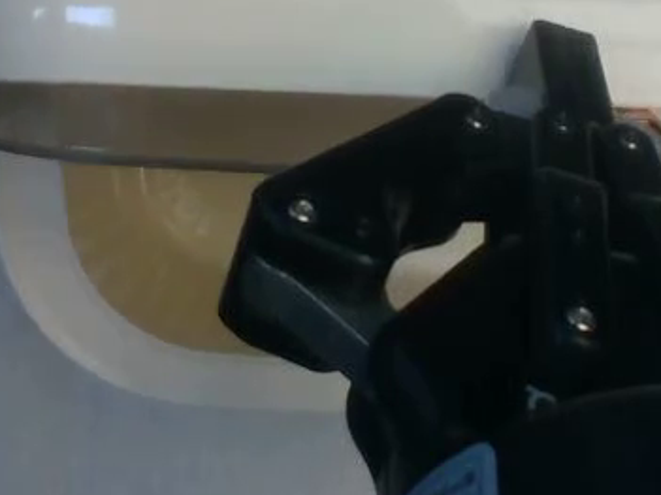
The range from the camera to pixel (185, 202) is 53.1 centimetres.
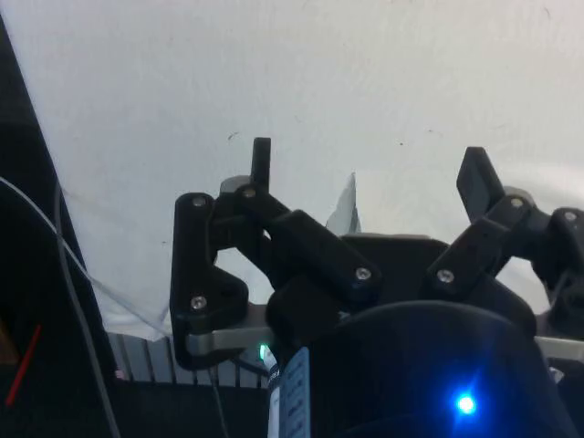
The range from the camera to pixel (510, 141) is 64.5 centimetres.
